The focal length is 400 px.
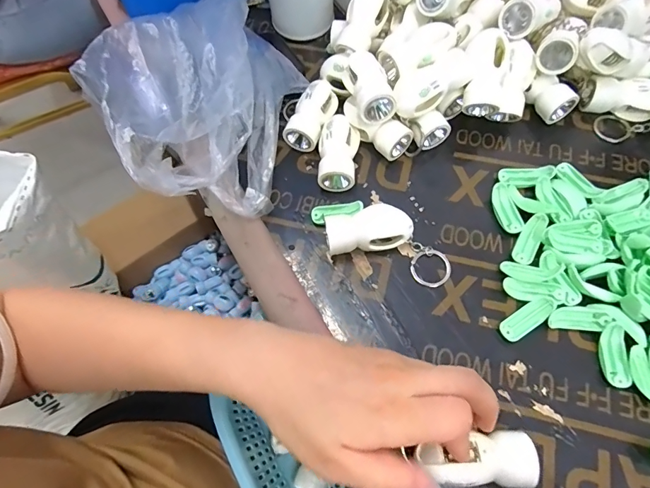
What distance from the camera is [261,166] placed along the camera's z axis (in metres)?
0.324

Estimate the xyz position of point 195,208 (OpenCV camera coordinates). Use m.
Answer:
(-0.300, -0.081, 0.928)

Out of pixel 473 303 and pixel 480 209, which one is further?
pixel 480 209

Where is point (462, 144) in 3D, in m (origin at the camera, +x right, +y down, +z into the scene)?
(0.122, -0.088, 0.356)

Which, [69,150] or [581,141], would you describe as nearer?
[581,141]

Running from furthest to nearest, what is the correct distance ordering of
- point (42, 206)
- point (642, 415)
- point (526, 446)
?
point (42, 206) → point (642, 415) → point (526, 446)

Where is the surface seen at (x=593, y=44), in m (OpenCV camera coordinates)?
(0.206, -0.153, 0.307)

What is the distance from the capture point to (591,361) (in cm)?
27.7

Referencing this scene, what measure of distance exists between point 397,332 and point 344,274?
59 millimetres

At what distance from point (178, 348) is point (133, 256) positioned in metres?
0.778

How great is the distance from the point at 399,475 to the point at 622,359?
180 mm

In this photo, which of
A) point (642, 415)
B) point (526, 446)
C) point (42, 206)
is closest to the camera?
point (526, 446)

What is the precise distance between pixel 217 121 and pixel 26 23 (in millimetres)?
765

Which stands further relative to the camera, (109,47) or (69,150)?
(69,150)

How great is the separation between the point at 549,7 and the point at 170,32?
30.7cm

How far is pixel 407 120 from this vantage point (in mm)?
331

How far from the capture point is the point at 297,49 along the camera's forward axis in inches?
16.05

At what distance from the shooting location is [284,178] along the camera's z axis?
0.352 m

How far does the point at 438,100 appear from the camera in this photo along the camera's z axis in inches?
12.81

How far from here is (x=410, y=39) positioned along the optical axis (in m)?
0.338

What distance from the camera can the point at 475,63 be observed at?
32.6 cm

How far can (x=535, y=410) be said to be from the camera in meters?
0.268

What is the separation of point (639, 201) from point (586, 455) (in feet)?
0.628
